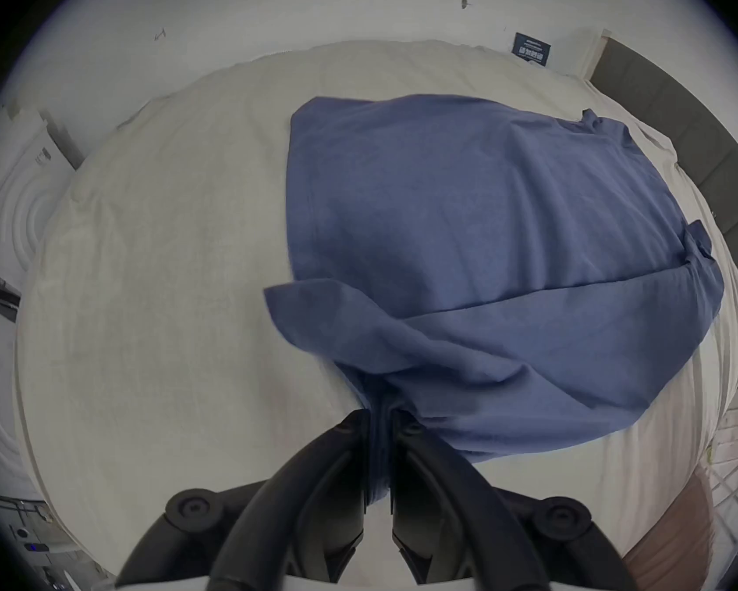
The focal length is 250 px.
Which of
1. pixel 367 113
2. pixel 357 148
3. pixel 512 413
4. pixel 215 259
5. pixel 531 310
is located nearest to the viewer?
pixel 512 413

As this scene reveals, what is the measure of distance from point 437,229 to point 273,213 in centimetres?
11.9

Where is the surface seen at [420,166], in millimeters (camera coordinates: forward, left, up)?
(186, -41, 108)

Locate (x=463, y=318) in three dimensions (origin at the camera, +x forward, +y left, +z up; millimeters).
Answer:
(136, -54, -13)

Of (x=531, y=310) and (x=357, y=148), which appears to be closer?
(x=531, y=310)

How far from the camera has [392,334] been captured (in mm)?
126

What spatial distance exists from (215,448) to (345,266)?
141mm

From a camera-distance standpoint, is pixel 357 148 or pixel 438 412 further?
pixel 357 148

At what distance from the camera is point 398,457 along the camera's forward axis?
0.075 m

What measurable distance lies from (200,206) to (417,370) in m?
0.223

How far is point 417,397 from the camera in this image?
0.120 metres

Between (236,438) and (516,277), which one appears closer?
(236,438)

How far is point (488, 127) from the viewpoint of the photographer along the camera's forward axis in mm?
212

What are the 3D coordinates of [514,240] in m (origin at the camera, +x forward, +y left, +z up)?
(0.159, -0.106, 0.042)

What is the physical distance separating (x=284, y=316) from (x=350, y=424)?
0.077m

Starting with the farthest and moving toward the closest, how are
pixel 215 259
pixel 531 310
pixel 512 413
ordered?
pixel 215 259, pixel 531 310, pixel 512 413

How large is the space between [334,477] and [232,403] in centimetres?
9.4

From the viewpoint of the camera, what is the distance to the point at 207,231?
171 millimetres

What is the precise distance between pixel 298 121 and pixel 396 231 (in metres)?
0.192

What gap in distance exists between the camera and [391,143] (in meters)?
0.201

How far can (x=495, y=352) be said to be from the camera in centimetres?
13.0

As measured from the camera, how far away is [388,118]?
8.70 inches

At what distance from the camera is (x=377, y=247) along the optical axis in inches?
6.13
